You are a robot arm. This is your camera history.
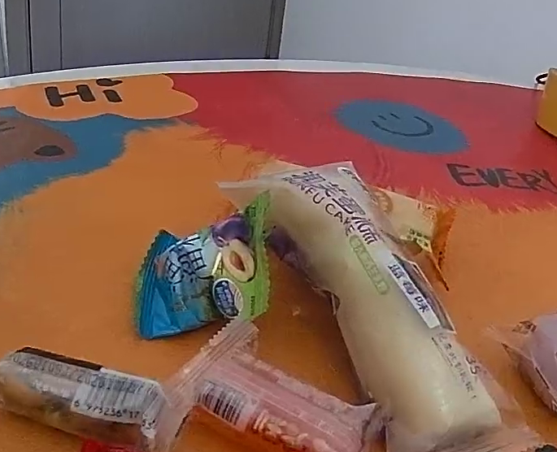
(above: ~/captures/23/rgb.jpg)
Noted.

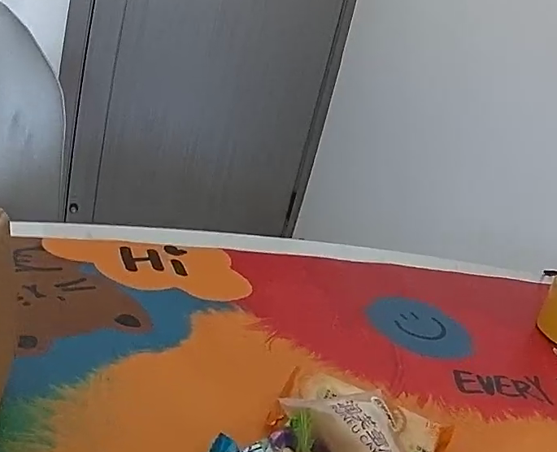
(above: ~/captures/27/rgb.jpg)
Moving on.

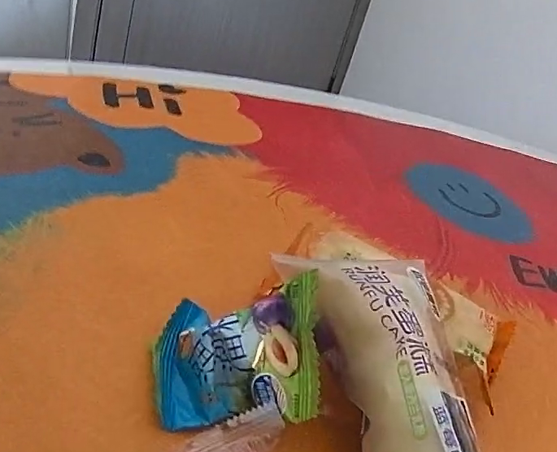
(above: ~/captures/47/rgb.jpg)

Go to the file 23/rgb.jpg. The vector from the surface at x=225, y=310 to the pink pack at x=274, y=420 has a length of 5.1 centimeters.
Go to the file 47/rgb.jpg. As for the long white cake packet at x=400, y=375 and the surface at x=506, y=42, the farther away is the surface at x=506, y=42.
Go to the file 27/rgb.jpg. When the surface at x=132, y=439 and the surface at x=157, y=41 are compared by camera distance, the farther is the surface at x=157, y=41.
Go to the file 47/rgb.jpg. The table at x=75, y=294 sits 21.2 centimeters from the camera.
